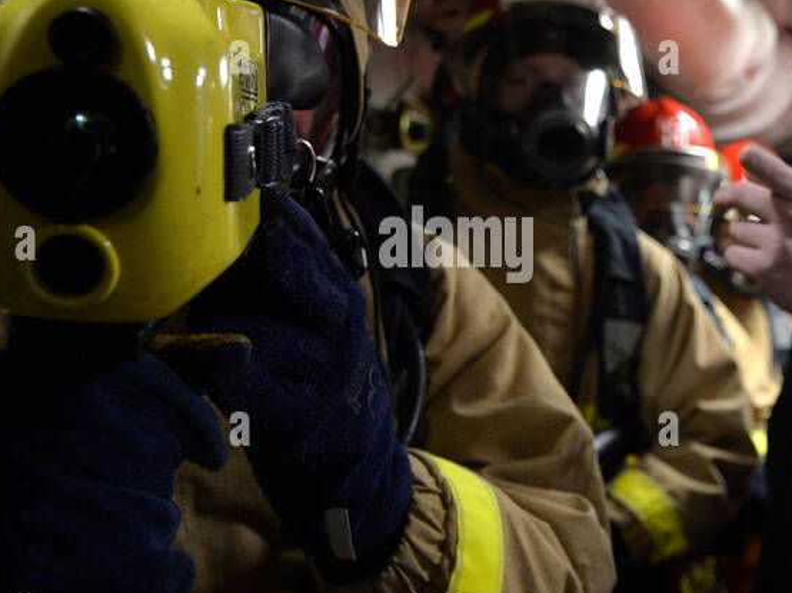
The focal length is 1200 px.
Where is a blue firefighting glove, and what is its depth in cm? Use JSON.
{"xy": [309, 395], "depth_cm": 70.6}
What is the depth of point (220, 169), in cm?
59.5
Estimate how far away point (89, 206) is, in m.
0.557
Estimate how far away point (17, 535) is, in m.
0.585
